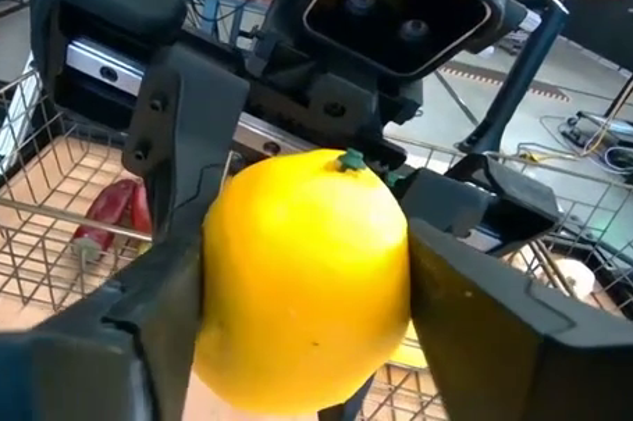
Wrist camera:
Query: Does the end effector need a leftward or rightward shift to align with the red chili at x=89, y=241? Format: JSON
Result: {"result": "left"}
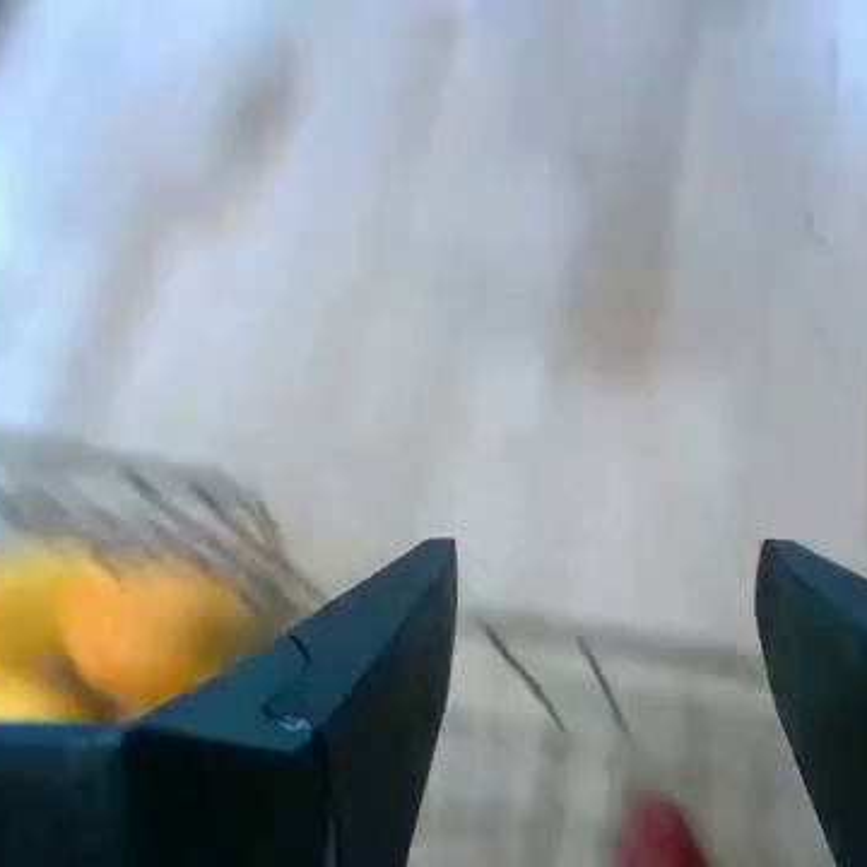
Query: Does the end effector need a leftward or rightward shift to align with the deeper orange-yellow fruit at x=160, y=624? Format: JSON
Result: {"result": "left"}
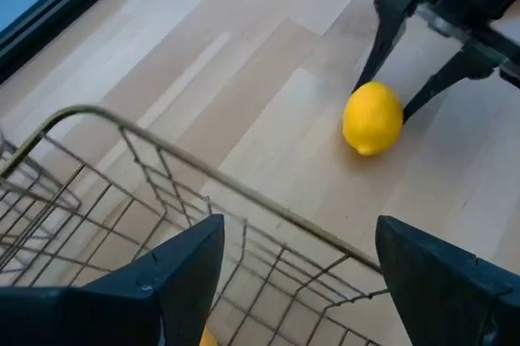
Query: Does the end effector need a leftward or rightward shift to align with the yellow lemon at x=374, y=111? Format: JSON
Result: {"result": "right"}
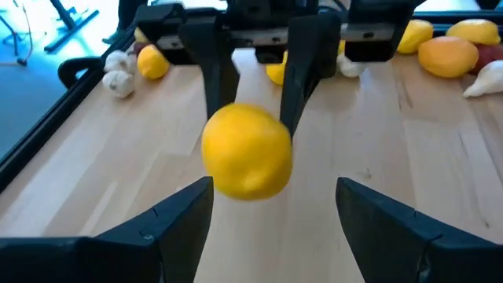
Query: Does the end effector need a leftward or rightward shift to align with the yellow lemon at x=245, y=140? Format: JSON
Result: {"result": "left"}
